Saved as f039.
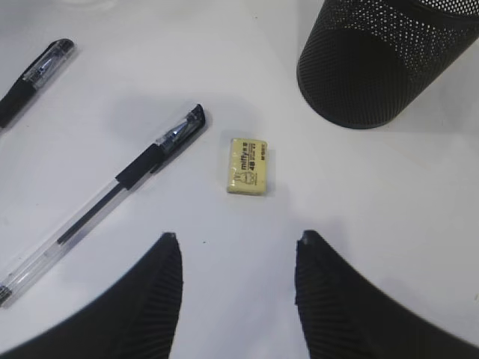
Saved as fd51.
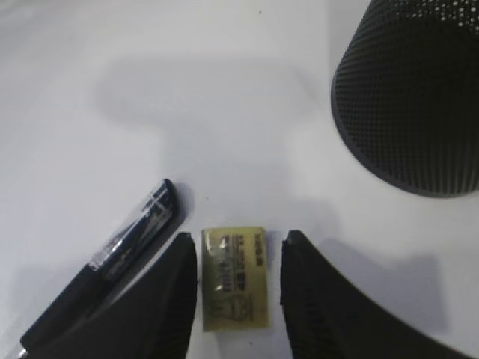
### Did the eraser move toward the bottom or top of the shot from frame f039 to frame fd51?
Bottom.

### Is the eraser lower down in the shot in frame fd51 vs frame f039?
Yes.

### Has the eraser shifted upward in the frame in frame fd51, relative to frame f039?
No.

